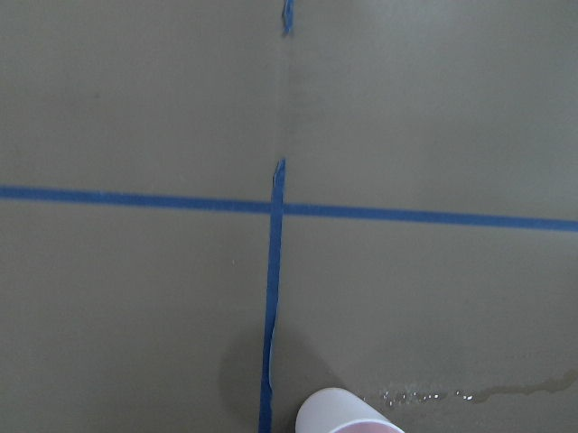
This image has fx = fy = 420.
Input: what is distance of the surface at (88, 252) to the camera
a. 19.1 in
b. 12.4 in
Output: b.
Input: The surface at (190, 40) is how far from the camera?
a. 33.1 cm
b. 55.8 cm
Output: a.
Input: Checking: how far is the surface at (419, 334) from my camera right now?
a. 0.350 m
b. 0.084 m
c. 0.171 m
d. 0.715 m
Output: a.
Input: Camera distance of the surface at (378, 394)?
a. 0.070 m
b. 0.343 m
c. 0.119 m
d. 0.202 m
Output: b.
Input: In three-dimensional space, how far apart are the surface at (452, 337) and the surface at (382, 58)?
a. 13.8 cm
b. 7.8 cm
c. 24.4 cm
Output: c.
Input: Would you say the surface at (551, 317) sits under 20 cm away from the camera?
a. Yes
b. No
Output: b.
